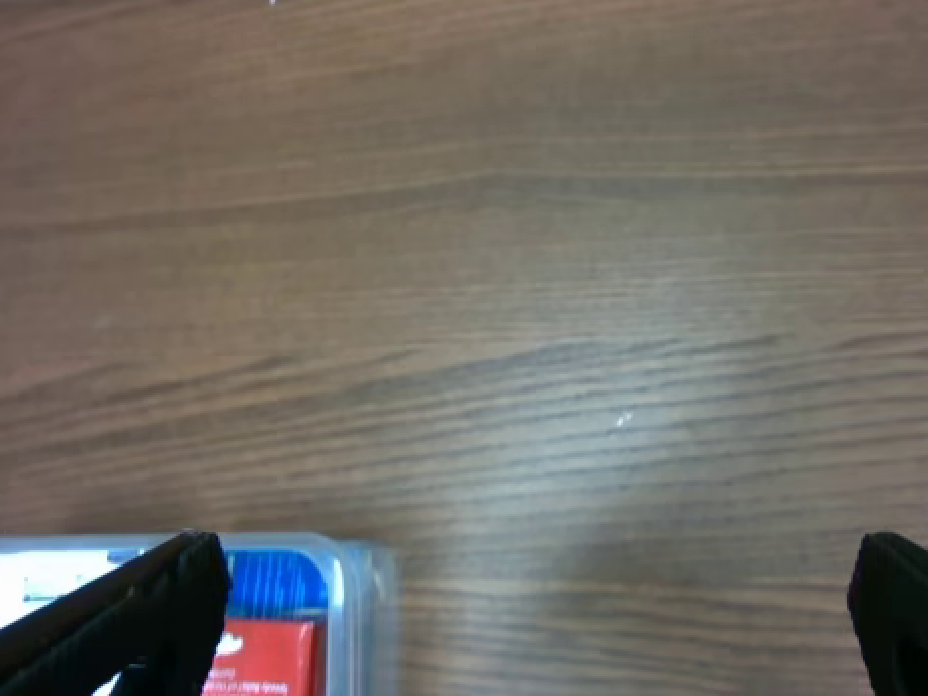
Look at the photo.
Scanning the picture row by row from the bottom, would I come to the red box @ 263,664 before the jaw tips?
Yes.
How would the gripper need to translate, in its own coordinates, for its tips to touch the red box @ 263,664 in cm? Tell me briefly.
Go 10.8 cm left, 16.2 cm down and 11.1 cm forward.
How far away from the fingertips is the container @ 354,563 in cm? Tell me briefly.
Close to 17.0 cm.
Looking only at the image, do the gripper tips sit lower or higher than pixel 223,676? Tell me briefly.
The gripper tips are higher in the image.
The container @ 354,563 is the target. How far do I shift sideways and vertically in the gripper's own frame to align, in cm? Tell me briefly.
Move the gripper 6.6 cm left and 10.9 cm down.
